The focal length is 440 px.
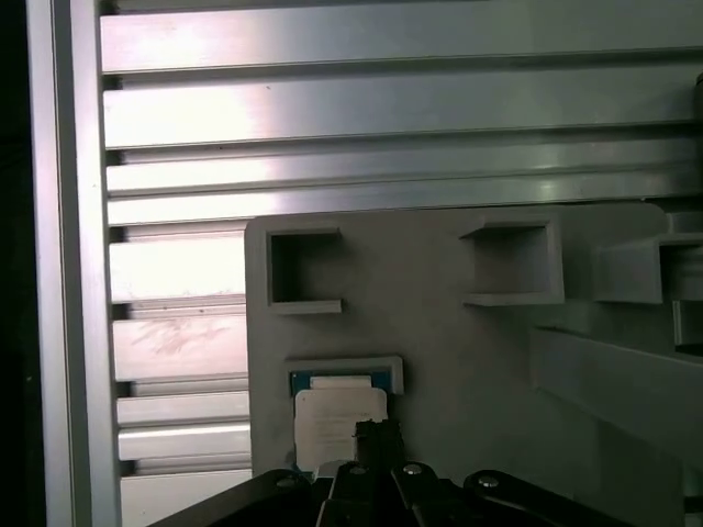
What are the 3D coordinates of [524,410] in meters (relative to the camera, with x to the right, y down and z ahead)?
(0.088, 0.072, 0.219)

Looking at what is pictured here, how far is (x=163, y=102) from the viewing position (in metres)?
0.226

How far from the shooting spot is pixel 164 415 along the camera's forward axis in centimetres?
22.1

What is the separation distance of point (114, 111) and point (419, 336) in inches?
7.68

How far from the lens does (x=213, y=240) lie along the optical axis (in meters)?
0.224

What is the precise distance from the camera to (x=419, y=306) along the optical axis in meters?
0.219

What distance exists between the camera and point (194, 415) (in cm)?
22.2

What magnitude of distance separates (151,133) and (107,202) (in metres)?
0.043

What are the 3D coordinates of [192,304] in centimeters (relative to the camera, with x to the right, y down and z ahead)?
(-8.0, 1.9, 22.4)

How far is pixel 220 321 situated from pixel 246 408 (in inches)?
1.84

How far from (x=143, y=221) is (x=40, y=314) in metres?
0.070

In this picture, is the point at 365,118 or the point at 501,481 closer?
the point at 501,481

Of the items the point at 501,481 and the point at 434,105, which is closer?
the point at 501,481

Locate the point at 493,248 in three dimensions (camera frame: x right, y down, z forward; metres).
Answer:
(0.073, -0.010, 0.220)

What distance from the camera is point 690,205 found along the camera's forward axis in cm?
23.1

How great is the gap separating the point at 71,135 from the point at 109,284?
3.16 inches

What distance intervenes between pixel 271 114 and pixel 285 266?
82 mm

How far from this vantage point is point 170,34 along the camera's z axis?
227 mm

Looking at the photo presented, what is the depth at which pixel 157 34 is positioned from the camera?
0.743 ft

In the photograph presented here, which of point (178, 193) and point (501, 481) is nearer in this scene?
point (501, 481)

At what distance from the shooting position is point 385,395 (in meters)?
0.203
